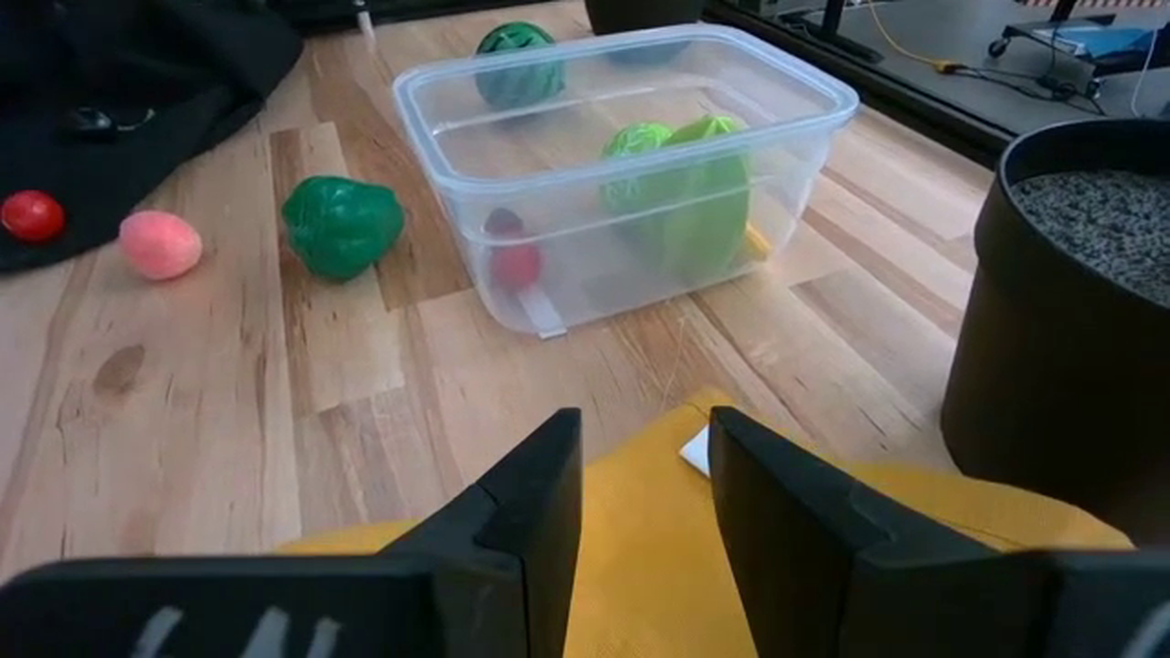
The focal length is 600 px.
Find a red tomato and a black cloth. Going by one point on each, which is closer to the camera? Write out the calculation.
Red tomato: pixel (30, 211), depth ≈ 30.0 cm
Black cloth: pixel (189, 57), depth ≈ 42.1 cm
Compare the depths: 30.0 < 42.1
Closer: red tomato
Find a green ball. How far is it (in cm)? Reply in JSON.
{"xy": [514, 88], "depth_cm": 29.0}
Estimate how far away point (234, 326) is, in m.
0.267
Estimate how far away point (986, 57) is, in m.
2.566
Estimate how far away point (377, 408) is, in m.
0.232
